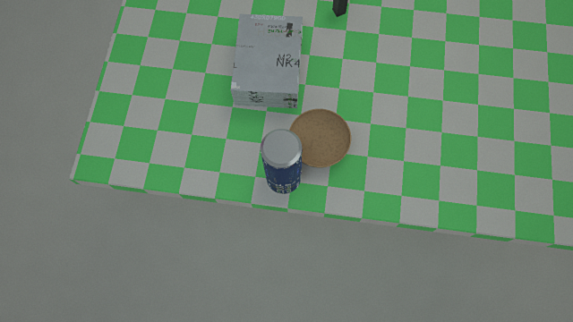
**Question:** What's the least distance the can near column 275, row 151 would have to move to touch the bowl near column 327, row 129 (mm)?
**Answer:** about 4 millimetres

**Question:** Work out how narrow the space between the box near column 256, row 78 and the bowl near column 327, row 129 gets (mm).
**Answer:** about 21 millimetres

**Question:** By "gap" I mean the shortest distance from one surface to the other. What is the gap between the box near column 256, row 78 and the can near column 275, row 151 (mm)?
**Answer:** about 90 millimetres

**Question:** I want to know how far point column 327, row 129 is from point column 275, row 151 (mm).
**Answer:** about 171 millimetres

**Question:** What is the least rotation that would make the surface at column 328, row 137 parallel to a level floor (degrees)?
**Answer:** about 0 degrees

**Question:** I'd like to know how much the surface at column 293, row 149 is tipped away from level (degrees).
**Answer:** about 1 degree

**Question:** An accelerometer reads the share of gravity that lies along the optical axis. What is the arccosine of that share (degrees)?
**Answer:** about 19 degrees

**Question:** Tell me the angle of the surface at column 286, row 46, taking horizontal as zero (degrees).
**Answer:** about 0 degrees

